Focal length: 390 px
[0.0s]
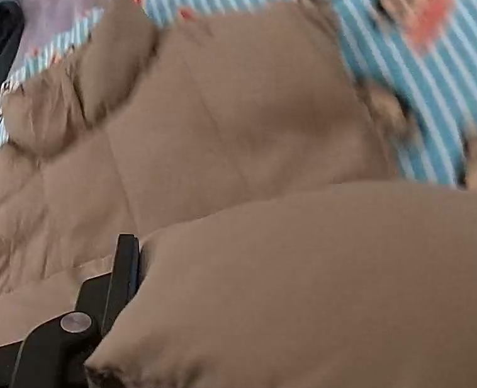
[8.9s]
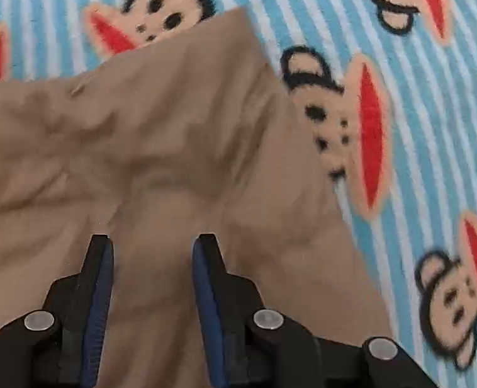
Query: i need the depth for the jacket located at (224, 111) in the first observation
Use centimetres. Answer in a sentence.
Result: The camera's distance to the jacket located at (224, 111) in the first observation comes out to 29.7 centimeters.
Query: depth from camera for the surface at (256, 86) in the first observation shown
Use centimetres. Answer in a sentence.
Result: Looking through the camera, the surface at (256, 86) in the first observation shown is about 29.2 centimeters away.
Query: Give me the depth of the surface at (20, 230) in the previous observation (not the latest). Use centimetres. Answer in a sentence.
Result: The surface at (20, 230) in the previous observation (not the latest) appears at a camera distance of 41.0 centimeters.
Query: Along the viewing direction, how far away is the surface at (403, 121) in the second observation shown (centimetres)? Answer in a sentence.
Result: The camera is separated from the surface at (403, 121) in the second observation shown by 21.4 centimeters.
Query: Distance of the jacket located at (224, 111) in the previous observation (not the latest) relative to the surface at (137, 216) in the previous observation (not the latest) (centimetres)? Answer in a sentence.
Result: The 3D distance between the surface at (137, 216) in the previous observation (not the latest) and the jacket located at (224, 111) in the previous observation (not the latest) comes to 11.3 centimeters.
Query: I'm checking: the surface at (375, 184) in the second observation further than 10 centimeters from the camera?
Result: Yes
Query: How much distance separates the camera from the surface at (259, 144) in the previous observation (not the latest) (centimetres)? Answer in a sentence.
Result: The camera's distance to the surface at (259, 144) in the previous observation (not the latest) comes out to 29.5 centimeters.
